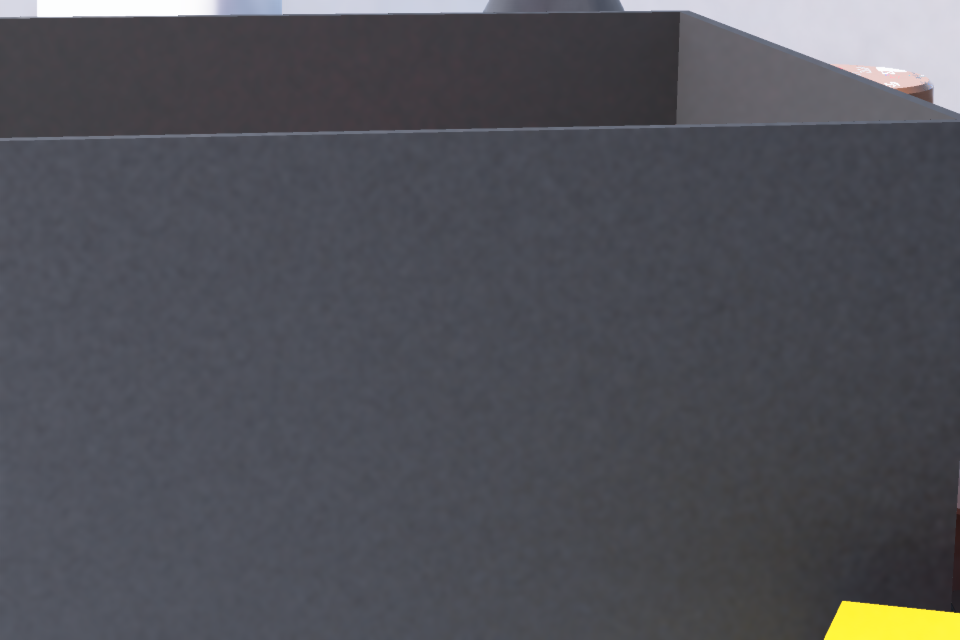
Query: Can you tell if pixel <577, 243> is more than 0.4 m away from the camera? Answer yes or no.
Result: Yes.
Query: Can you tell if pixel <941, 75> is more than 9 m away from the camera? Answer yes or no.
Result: No.
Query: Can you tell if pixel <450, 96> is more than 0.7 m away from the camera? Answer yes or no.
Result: Yes.
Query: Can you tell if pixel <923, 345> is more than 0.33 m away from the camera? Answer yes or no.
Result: Yes.
